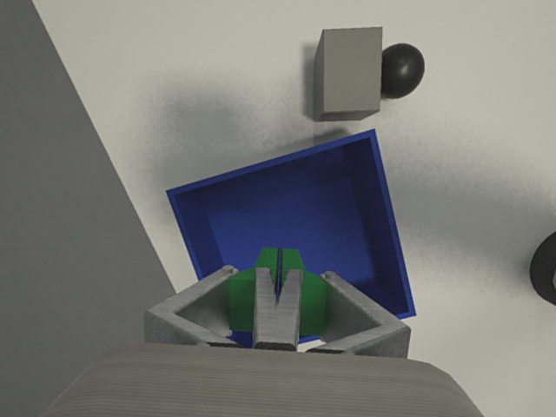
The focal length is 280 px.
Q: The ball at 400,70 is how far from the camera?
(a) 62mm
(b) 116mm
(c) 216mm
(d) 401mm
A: c
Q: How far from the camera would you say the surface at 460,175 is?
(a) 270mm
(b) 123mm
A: a
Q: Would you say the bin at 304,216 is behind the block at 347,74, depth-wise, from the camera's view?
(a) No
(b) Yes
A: b
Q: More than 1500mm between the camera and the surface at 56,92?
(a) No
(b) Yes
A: a
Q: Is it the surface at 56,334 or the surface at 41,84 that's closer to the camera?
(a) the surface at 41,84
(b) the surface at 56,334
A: a
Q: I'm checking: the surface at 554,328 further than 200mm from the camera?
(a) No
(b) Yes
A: b
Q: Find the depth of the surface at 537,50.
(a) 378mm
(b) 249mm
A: b
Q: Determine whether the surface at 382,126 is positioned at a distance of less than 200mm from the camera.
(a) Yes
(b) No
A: b
